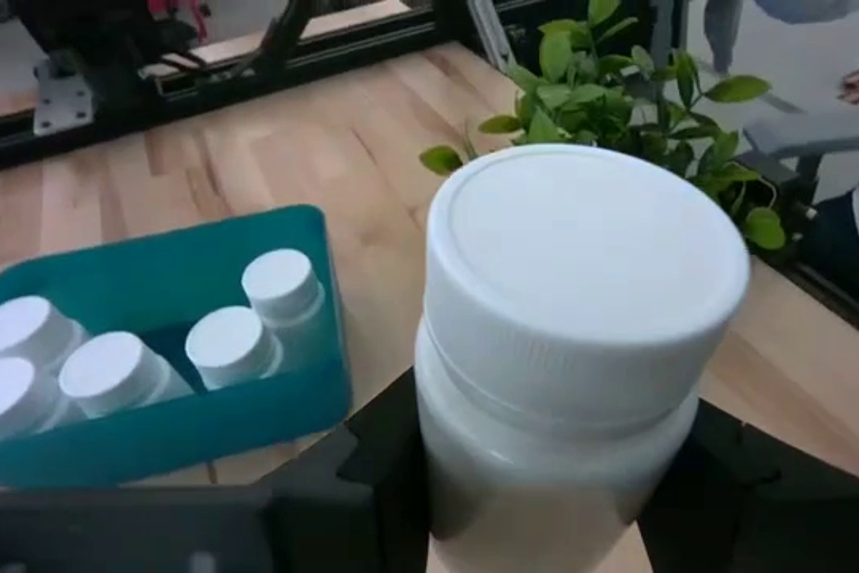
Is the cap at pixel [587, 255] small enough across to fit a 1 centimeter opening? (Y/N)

N.

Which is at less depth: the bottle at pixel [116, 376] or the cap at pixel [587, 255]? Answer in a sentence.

The cap is nearer.

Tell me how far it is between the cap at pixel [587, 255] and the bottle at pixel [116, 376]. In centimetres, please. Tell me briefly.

Somewhere around 24.8 centimeters.

